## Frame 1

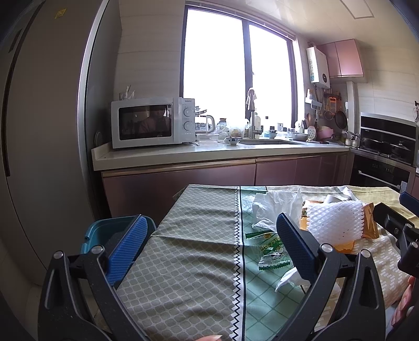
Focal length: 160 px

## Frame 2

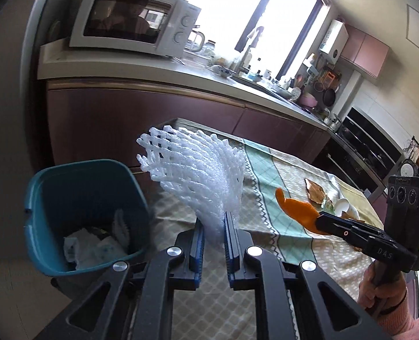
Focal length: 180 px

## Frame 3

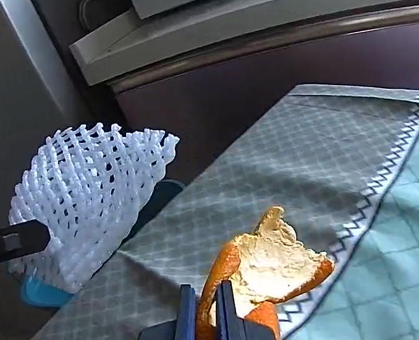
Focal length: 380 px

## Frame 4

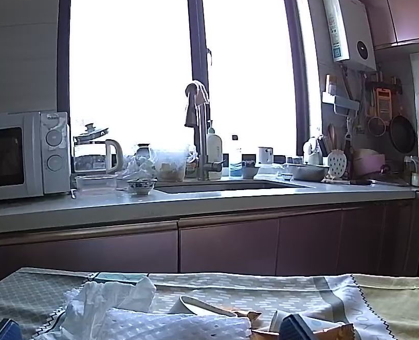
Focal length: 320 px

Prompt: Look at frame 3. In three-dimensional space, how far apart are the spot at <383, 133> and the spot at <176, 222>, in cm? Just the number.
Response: 18.5

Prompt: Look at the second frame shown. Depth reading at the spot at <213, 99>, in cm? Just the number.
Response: 59.2

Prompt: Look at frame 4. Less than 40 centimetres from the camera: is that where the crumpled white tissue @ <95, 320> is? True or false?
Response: True.

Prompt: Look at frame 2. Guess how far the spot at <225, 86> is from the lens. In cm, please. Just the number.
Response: 57.5

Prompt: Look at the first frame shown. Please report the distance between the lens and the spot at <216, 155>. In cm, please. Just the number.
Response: 70.3

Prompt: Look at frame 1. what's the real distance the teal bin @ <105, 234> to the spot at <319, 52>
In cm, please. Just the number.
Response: 257.4

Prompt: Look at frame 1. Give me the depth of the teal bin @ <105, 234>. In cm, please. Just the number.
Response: 36.8

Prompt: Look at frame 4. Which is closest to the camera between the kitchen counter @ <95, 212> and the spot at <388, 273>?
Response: kitchen counter @ <95, 212>

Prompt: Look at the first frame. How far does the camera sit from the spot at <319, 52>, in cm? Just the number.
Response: 129.6

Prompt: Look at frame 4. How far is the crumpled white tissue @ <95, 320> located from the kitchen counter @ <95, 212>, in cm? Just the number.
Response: 45.4

